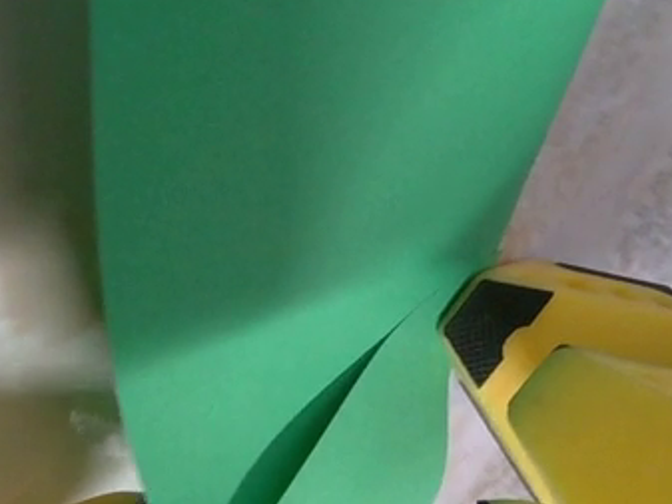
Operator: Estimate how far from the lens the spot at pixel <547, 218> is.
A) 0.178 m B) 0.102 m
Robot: A)
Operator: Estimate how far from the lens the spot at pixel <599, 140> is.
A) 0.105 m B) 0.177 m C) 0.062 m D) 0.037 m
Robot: B)
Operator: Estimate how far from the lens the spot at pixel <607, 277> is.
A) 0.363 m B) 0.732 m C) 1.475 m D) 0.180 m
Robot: D)
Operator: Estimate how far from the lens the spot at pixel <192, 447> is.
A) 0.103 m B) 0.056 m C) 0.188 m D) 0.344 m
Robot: A)
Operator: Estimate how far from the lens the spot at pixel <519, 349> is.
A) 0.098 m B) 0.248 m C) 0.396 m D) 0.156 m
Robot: D)
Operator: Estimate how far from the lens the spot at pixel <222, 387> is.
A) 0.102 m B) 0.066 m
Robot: A)
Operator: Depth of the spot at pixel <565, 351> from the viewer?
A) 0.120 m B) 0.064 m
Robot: A)
